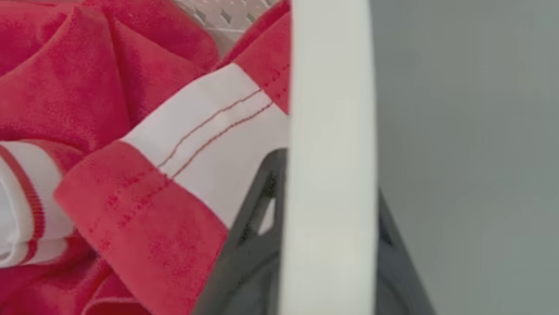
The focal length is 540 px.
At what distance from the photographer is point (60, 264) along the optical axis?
166 mm

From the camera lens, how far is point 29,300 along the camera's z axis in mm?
164

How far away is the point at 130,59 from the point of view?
0.610ft

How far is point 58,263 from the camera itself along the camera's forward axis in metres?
0.165
